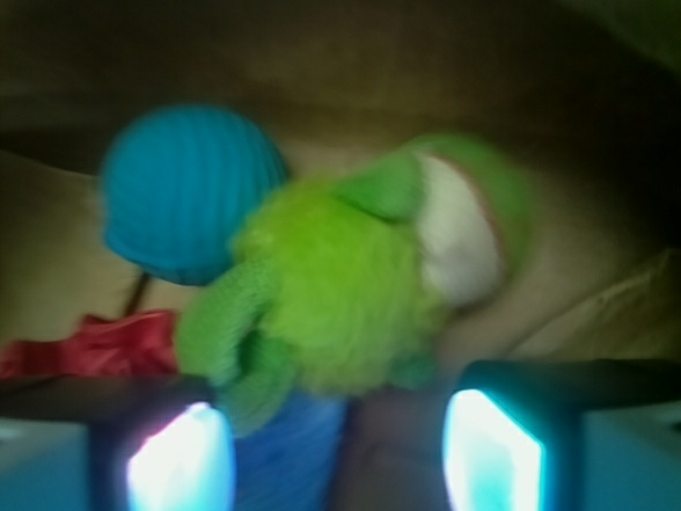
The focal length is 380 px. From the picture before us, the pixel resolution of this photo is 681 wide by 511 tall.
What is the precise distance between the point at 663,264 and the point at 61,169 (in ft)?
0.530

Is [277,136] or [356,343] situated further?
[277,136]

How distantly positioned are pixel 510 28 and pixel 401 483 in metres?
0.105

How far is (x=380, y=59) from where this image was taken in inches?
3.36

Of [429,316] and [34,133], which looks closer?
[429,316]

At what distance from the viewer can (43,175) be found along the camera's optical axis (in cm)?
10.9

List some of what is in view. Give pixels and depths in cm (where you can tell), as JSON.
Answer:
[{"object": "teal ball", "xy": [189, 190], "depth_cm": 7.0}, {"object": "sponge", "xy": [292, 468], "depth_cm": 7.6}, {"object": "green plush toy", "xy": [344, 293], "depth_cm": 6.6}, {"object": "red cloth wad", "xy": [89, 348]}]

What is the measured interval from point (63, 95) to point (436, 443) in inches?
5.56

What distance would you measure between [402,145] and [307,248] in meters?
0.047

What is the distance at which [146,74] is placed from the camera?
0.318 ft

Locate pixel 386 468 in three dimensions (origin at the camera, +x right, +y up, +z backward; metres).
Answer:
(0.012, -0.054, -0.094)

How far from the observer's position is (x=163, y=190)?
69mm

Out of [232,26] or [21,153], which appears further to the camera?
[21,153]

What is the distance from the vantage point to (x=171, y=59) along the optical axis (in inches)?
3.65

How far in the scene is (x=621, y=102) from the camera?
7.9cm

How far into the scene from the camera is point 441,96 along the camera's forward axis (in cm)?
8.9

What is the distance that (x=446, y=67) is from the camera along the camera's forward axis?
8.3 centimetres

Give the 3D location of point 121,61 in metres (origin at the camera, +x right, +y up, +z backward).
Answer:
(-0.057, 0.051, -0.094)
